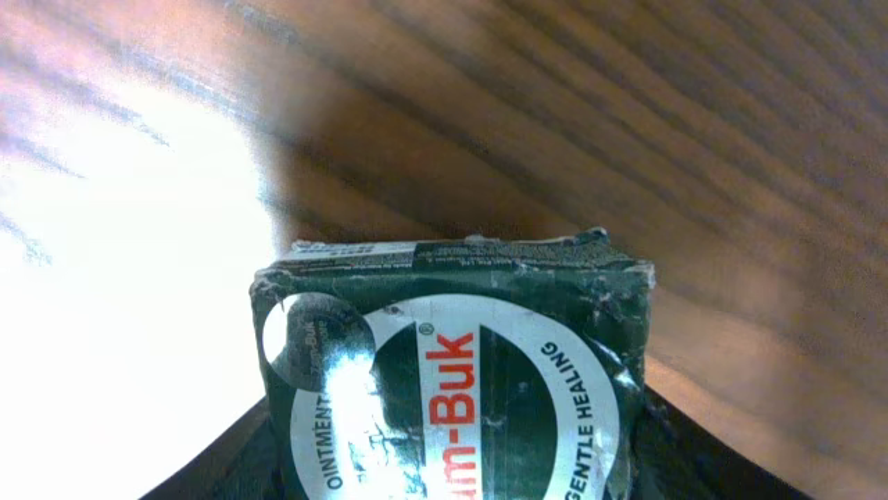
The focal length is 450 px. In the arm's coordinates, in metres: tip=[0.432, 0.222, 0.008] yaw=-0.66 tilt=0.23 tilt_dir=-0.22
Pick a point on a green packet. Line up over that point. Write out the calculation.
Green packet: at (451, 349)
Spot straight below the gripper: (427, 376)
Error right in the image ≈ -0.003 m
Error up in the image ≈ 0.030 m
Image right, in the arm's axes = (cos(yaw), sin(yaw)) = (cos(-0.66), sin(-0.66)) = (0.790, -0.613)
Image up, in the arm's axes = (-sin(yaw), cos(yaw)) = (0.613, 0.790)
Move = error right * image right + error up * image up = -0.003 * (0.790, -0.613) + 0.030 * (0.613, 0.790) = (0.016, 0.026) m
Target = tip + move = (0.432, 0.222) + (0.016, 0.026) = (0.448, 0.248) m
Length of the move = sqrt(0.016^2 + 0.026^2) = 0.031 m
Lined up already (within 0.02 m)? 0.031 >= 0.02, so no
